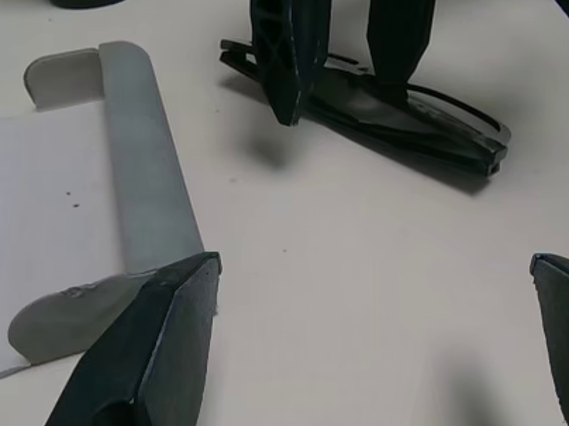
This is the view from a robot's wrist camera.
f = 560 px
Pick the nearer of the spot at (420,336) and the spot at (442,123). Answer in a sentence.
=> Weighing the spot at (420,336) against the spot at (442,123) for camera distance, the nearer is the spot at (420,336).
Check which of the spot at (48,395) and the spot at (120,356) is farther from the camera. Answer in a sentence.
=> Seen from the camera, of the spot at (48,395) and the spot at (120,356) the further one is the spot at (48,395).
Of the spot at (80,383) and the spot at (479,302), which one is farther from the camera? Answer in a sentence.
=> Out of the spot at (479,302) and the spot at (80,383), the one further from the camera is the spot at (479,302).
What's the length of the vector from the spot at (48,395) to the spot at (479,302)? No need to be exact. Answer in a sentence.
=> The direct distance between the spot at (48,395) and the spot at (479,302) works out to 13 cm.
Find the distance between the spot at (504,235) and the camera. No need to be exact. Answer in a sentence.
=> The estimated depth of the spot at (504,235) from the camera is 18 cm.
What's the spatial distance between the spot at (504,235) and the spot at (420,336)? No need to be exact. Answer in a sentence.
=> As the crow flies, the spot at (504,235) to the spot at (420,336) is 5 cm.
